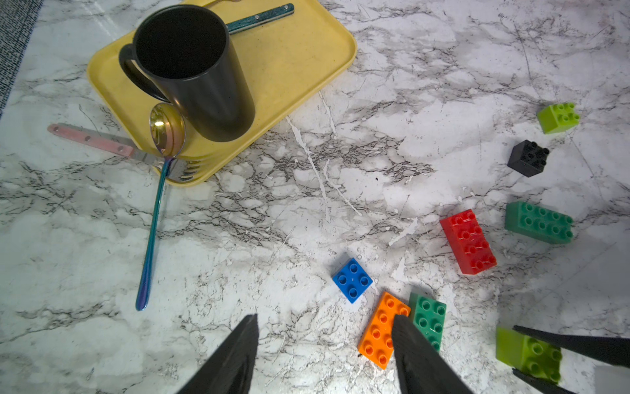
Input: If the gripper pushed the lime brick at pixel [526, 353] sideways away from itself, which way would the lime brick at pixel [526, 353] slide, right or left, from the camera's view?
Output: right
Input: Where would the lime brick at pixel [526, 353] land, top or bottom, once the image is given a quarter-turn clockwise?
Output: bottom
Input: Cropping in from just one edge, from which edge, top or bottom, would the orange brick at pixel [375, 346] survive longer than the blue brick at pixel [353, 281]?
Output: top
